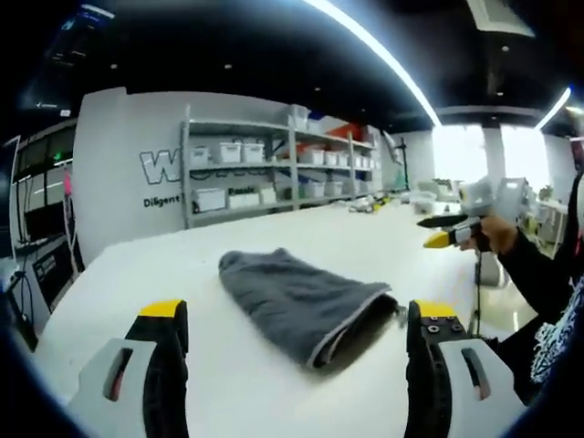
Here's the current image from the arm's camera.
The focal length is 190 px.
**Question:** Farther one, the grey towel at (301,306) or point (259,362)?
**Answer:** the grey towel at (301,306)

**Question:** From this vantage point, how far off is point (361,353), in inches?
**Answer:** 6.8 inches

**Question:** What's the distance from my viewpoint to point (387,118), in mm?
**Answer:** 4226 millimetres

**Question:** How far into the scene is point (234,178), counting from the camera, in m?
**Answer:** 2.858 metres

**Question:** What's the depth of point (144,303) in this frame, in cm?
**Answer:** 26.4 centimetres

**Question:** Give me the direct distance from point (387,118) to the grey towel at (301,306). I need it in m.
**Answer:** 5.440 metres

